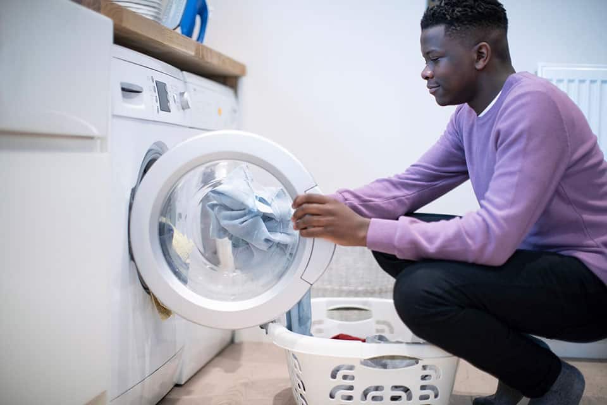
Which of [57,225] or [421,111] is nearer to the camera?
[57,225]

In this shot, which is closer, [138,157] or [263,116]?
[138,157]

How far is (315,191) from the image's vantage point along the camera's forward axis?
4.15ft

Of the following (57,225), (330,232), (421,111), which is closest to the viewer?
(57,225)

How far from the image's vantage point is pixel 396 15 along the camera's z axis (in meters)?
2.04

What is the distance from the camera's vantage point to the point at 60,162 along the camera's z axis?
3.27 feet

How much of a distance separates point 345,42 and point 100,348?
1355 millimetres

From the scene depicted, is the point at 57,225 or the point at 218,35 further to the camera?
the point at 218,35

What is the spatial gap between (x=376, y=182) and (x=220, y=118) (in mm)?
611

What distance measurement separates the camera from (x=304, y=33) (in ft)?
6.84

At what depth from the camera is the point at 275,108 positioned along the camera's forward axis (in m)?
2.12

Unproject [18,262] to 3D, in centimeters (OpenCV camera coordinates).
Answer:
(-44, 9, 92)

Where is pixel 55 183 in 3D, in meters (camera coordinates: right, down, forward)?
(-0.41, -0.03, 0.99)

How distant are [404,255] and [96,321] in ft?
2.00

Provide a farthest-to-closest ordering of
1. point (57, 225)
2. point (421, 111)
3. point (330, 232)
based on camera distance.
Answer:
point (421, 111) > point (330, 232) > point (57, 225)

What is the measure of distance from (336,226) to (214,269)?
39 centimetres

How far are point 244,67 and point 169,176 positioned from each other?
0.94 meters

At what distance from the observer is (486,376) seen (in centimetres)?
180

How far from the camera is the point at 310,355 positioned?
1.30 m

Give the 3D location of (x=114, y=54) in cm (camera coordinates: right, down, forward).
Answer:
(-39, -31, 125)

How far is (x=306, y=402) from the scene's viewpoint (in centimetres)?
137

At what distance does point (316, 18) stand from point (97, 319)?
4.42 feet

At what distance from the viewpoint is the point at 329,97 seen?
2.09m
